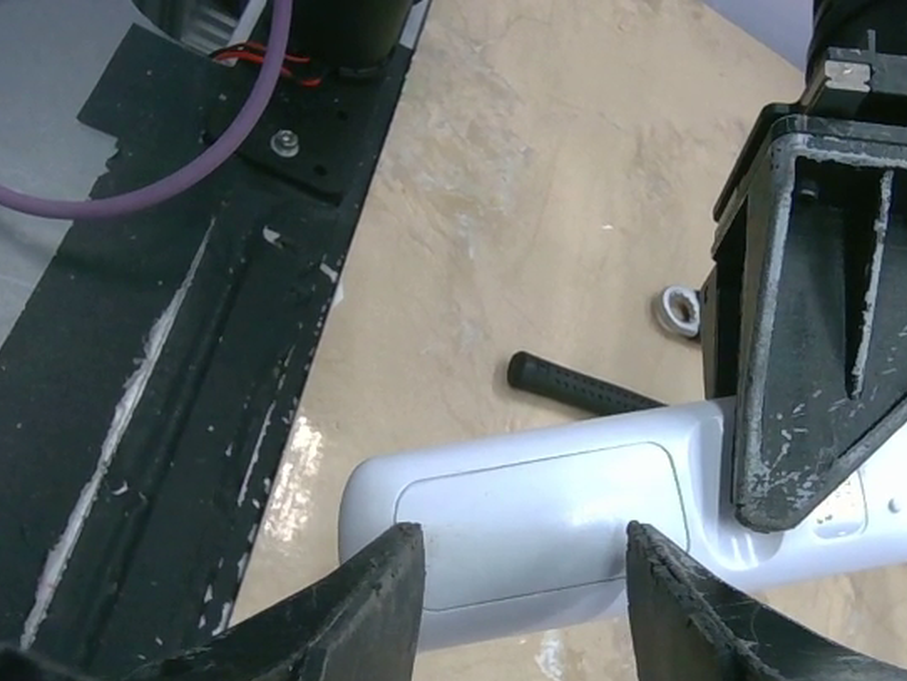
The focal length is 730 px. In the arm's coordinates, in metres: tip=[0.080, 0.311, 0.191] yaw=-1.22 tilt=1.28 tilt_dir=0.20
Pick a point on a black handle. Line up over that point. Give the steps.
Black handle: at (539, 377)
Going straight down, the gripper lands at: (514, 543)
Gap right in the picture ≈ 0.092 m
Gap up in the picture ≈ 0.131 m
Picture right, in the arm's axes = (cos(yaw), sin(yaw)) = (cos(-1.22), sin(-1.22)) = (0.344, -0.939)
Picture up, in the arm's axes = (-sin(yaw), cos(yaw)) = (0.939, 0.344)
Move = gap right × picture right + gap up × picture up = 0.092 × (0.344, -0.939) + 0.131 × (0.939, 0.344) = (0.155, -0.041) m
Target = tip + move = (0.080, 0.311) + (0.155, -0.041) = (0.235, 0.270) m
Distance to move = √(0.155² + (-0.041)²) = 0.160 m
Already lined up (within 0.02 m)? 0.160 ≥ 0.02, so no
